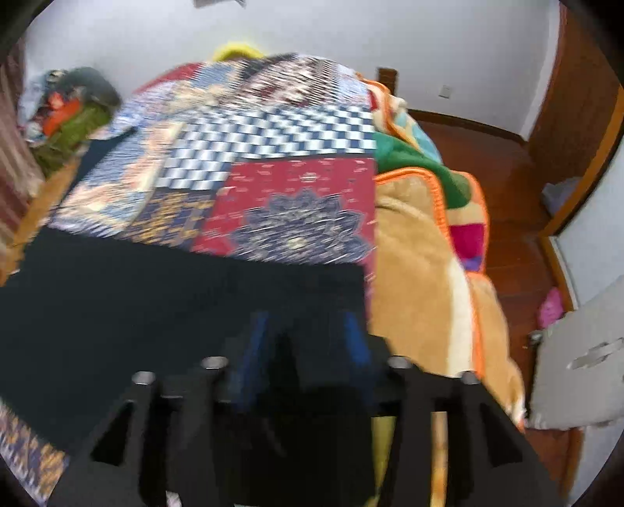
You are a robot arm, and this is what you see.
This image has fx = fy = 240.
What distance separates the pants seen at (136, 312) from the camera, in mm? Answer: It's about 162 millimetres away.
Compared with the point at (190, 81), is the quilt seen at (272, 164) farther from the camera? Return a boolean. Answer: false
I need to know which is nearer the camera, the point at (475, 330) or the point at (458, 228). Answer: The point at (475, 330) is in front.
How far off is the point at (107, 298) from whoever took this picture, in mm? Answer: Approximately 157 millimetres.
